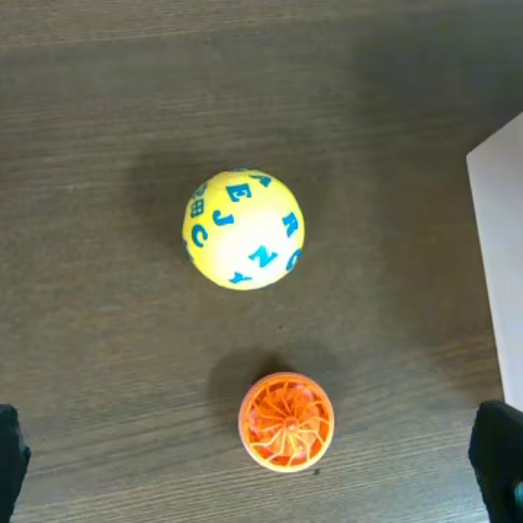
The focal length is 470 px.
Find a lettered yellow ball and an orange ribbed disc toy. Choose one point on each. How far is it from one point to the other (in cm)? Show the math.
Lettered yellow ball: pixel (243, 218), depth ≈ 23.2 cm
Orange ribbed disc toy: pixel (285, 414), depth ≈ 25.1 cm
Difference across the image ≈ 10.5 cm
Depth difference = 25.1 - 23.2 = 1.9 cm
Total distance = sqrt(difference across the image^2 + depth difference^2) = sqrt(10.5^2 + 1.9^2) = 10.7 cm
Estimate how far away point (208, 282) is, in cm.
28.9
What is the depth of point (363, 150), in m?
0.314
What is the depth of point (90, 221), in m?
0.290
